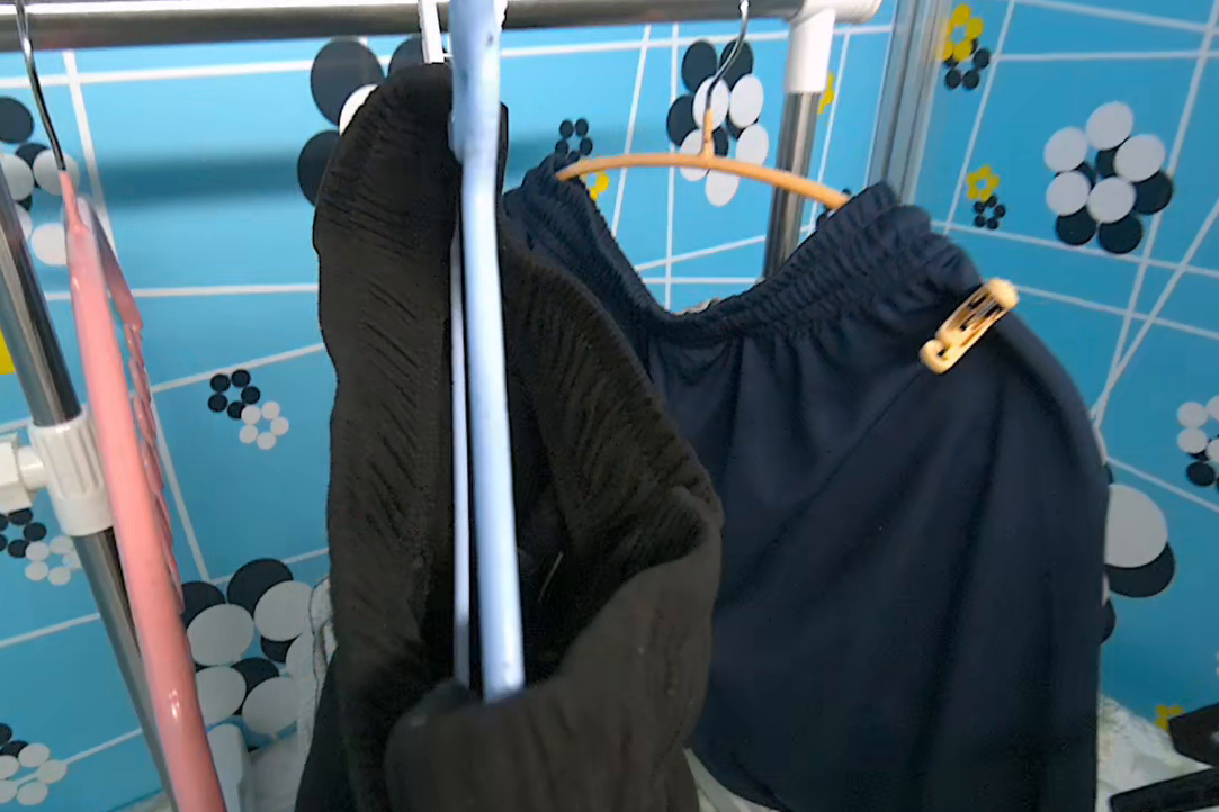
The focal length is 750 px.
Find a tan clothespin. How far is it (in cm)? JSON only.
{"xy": [987, 305], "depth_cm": 32.4}
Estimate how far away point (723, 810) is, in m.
0.62
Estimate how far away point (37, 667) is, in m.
0.58
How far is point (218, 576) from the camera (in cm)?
62.4
